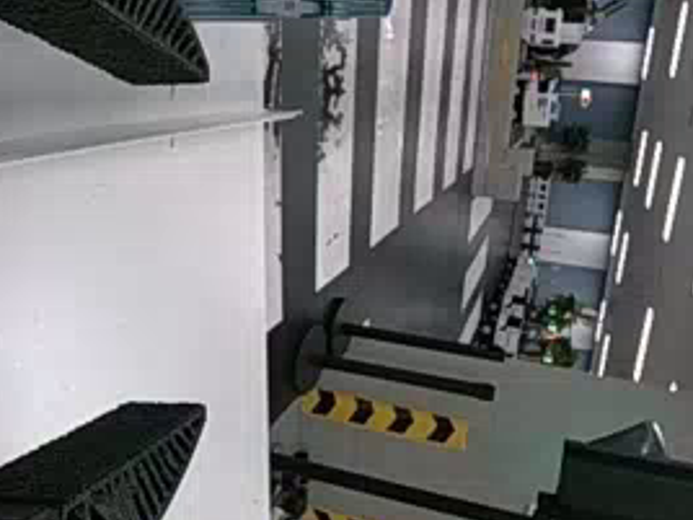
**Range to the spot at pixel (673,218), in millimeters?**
7527 mm

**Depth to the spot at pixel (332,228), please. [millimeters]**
2772 mm

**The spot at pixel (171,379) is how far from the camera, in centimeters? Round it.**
52 cm

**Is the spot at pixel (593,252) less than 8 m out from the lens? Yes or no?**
no

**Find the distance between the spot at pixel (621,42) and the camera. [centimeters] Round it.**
1282 cm

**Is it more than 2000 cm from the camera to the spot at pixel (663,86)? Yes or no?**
no

